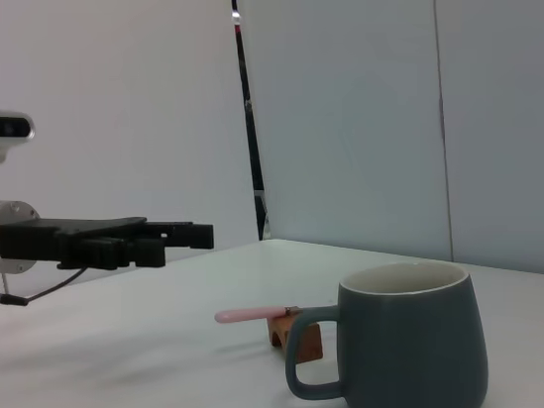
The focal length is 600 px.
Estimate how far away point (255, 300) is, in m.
0.685
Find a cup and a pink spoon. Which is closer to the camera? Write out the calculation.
Cup: at (410, 336), depth ~ 33.8 cm
Pink spoon: at (263, 312), depth ~ 50.9 cm
Depths: 33.8 < 50.9
Answer: cup
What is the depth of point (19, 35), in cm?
80.2
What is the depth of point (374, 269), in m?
0.401
